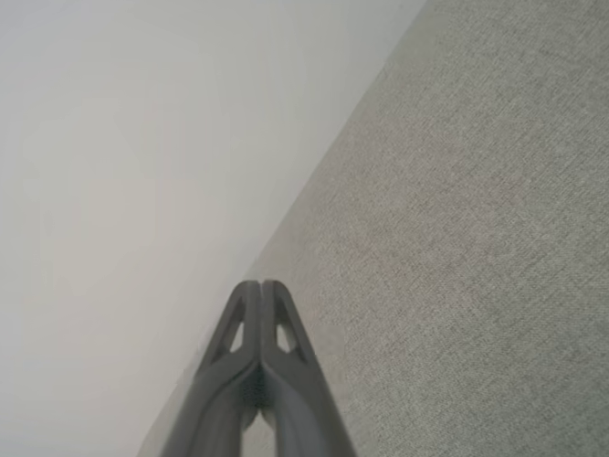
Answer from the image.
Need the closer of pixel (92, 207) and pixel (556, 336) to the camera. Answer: Pixel (556, 336)
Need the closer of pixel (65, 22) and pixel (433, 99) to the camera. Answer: Pixel (433, 99)
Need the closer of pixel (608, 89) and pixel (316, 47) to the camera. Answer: Pixel (608, 89)
